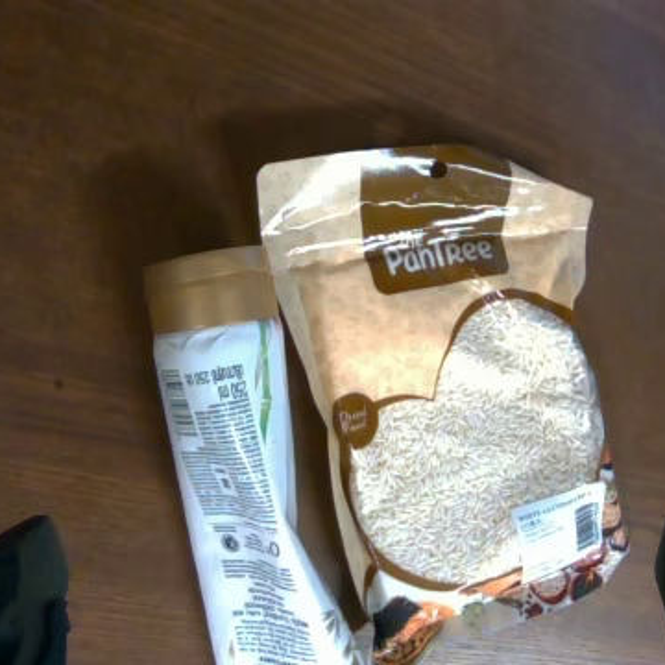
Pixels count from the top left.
fingertip-to-narrow white sachet distance (mm):
134
the PanTree rice pouch lateral displacement relative to the gripper (mm):
42 to the right
forward gap from the fingertips along the approach axis to the PanTree rice pouch (mm):
161
